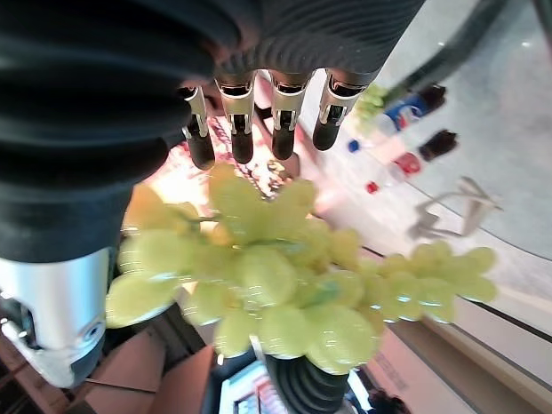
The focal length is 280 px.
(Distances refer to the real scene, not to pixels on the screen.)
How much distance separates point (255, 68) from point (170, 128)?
0.125ft

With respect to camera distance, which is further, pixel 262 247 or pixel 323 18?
pixel 262 247

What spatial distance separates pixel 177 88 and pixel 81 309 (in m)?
0.058

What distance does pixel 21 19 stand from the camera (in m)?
0.039

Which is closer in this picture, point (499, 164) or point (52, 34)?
point (52, 34)

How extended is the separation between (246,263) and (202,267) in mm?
15

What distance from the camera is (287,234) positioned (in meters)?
0.106

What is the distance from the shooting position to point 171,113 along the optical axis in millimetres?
66

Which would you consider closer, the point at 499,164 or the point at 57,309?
the point at 57,309

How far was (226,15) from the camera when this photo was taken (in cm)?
5.9

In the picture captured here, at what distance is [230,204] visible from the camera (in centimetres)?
9.0

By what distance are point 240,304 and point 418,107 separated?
0.662m

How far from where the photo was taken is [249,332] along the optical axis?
120 mm

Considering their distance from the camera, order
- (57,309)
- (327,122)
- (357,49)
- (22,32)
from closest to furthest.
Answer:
(22,32) < (57,309) < (357,49) < (327,122)

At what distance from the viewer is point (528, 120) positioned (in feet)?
1.750

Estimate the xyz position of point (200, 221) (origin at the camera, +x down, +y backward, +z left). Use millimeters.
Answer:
(5, -98, 27)

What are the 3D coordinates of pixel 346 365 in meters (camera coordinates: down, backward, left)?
(0.063, -0.111, -0.028)

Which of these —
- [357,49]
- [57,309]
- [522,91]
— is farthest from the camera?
[522,91]

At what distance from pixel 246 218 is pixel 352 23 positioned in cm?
6.0

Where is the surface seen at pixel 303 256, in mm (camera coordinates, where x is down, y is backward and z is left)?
(21, -118, -12)

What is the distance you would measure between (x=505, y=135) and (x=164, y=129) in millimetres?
722

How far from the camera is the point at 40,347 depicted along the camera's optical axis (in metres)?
0.074

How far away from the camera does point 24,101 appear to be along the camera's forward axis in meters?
0.044
